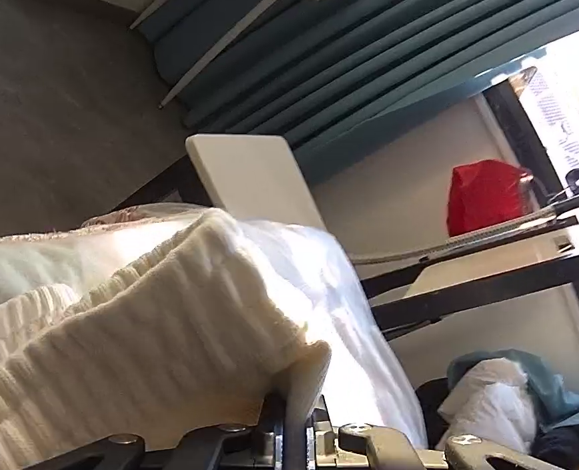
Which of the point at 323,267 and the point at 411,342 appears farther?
the point at 411,342

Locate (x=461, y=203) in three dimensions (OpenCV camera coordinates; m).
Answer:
(0.418, -0.081, 1.158)

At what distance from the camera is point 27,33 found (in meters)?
1.17

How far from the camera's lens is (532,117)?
1356mm

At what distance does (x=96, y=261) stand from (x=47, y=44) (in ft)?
4.19

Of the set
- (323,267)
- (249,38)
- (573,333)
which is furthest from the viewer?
(249,38)

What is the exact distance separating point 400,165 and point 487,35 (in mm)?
468

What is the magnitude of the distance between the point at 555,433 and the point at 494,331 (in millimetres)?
369

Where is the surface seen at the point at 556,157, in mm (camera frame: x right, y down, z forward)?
(793, -249, 1321)

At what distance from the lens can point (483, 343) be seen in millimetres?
1327

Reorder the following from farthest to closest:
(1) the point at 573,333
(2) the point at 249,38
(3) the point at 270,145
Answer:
1. (2) the point at 249,38
2. (1) the point at 573,333
3. (3) the point at 270,145

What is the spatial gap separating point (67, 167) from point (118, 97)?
0.38 meters

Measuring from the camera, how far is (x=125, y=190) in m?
1.25

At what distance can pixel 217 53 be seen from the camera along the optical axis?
146.3 cm

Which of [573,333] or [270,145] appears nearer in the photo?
[270,145]

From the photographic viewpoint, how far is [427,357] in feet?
4.53

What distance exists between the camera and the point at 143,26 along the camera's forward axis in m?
1.60

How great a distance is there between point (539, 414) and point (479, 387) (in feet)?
0.78

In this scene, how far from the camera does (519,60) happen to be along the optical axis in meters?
1.18

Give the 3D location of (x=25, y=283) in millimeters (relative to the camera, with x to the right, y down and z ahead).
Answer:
(-123, 20, 207)

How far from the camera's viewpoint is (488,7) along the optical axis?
119.4 centimetres

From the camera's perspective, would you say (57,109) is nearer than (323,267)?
No

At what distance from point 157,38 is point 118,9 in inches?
7.23
